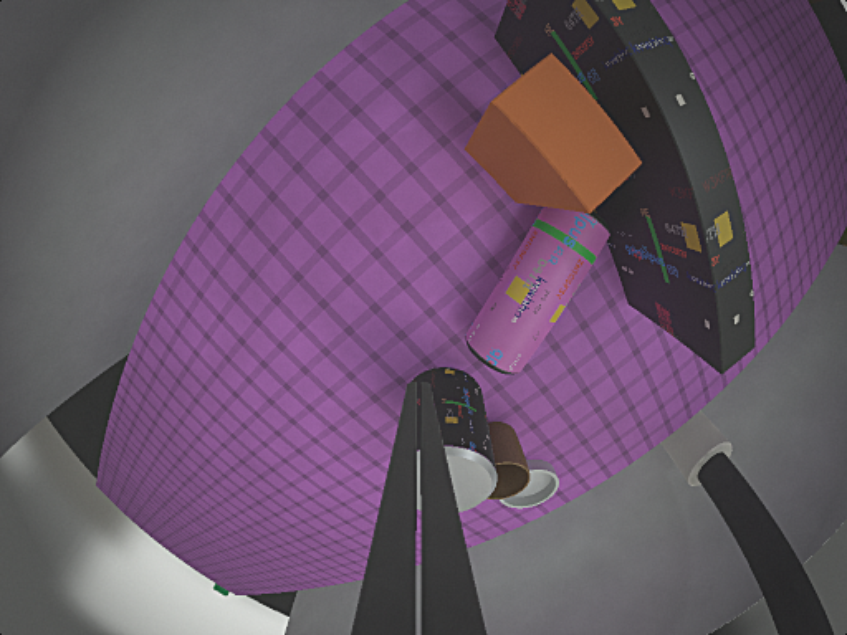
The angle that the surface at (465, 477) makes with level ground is 0°.
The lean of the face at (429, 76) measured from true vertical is 90°.
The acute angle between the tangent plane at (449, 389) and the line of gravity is 0°.
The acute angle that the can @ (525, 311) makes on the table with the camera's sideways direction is 62°.
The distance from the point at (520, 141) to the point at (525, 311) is 13cm.
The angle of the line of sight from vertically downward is 21°.
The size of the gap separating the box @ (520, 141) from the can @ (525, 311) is 1cm.
